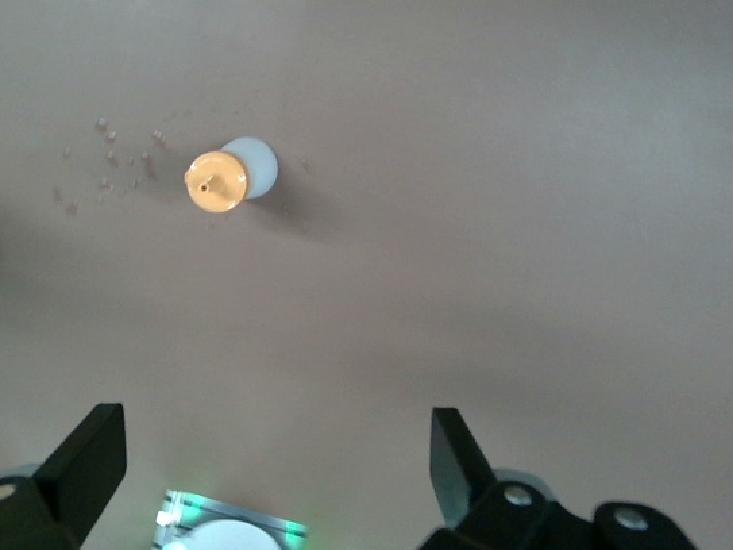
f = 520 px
Question: Right or left: which way to slide the gripper toward the bottle at pixel 228,179? Tell me briefly.
Answer: From what I can see, left.

Question: Point the gripper at the bottle at pixel 228,179: going by the camera picture, up or down? Tell me briefly.
Answer: Up, toward the bottle at pixel 228,179.

Question: Robot self-check: advance 18 in in gripper direction; still short of the bottle at pixel 228,179? Reply YES or NO.
Answer: NO

